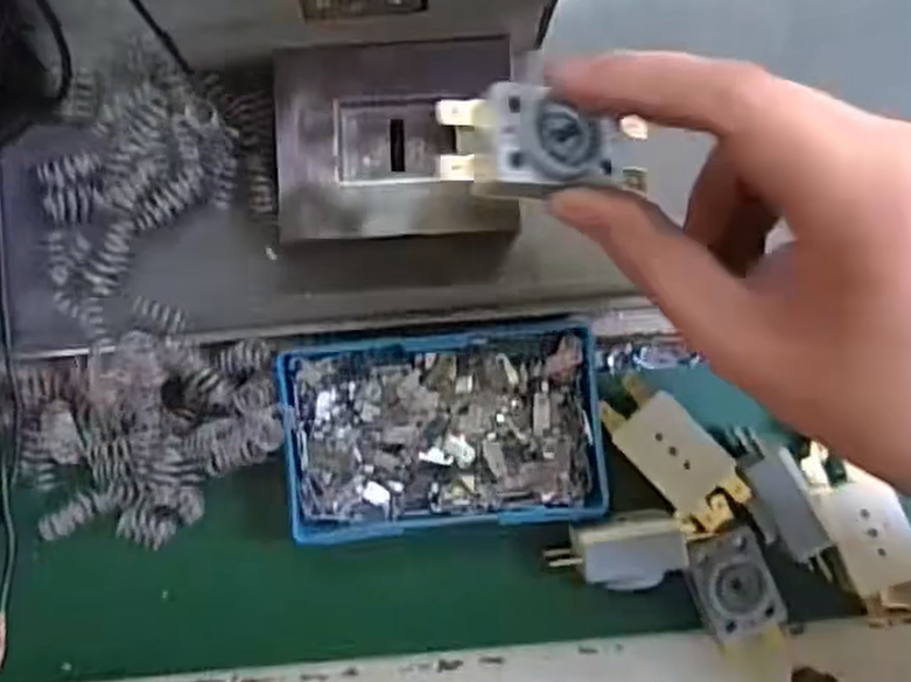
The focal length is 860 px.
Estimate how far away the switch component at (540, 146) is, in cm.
22.7
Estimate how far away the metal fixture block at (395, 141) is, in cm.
29.8
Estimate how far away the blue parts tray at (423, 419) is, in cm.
32.3
